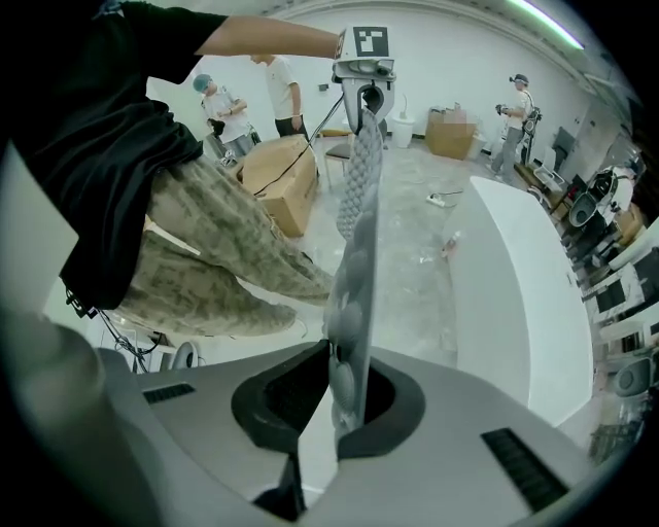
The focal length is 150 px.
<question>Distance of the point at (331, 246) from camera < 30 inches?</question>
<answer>no</answer>
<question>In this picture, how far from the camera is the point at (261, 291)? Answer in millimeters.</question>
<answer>1184 millimeters</answer>
